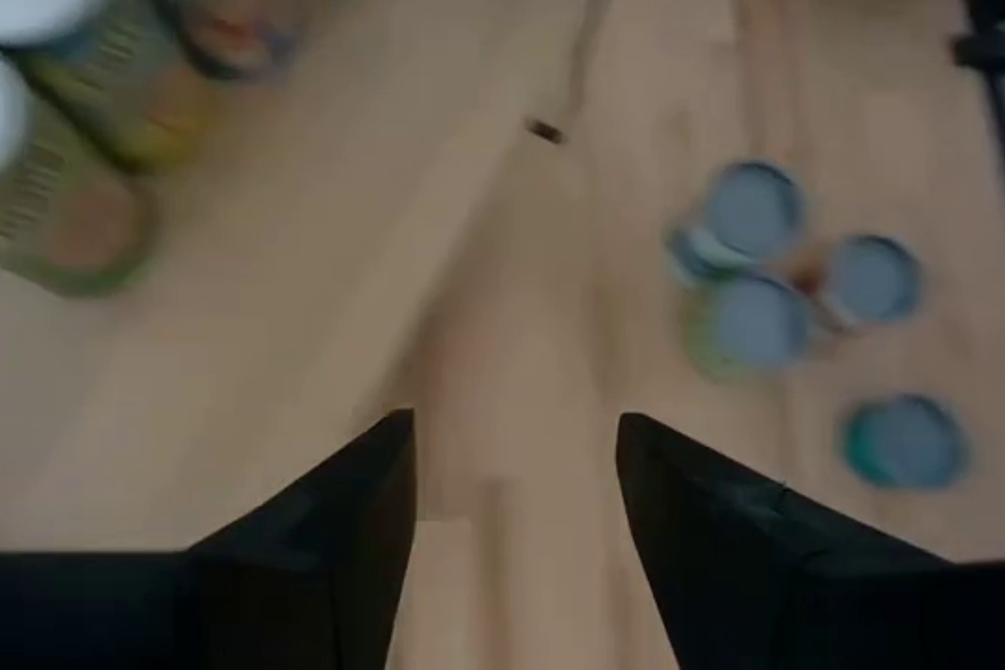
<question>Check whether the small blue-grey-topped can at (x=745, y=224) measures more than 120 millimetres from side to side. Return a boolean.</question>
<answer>false</answer>
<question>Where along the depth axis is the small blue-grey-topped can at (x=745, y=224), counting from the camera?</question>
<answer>37.7 centimetres</answer>
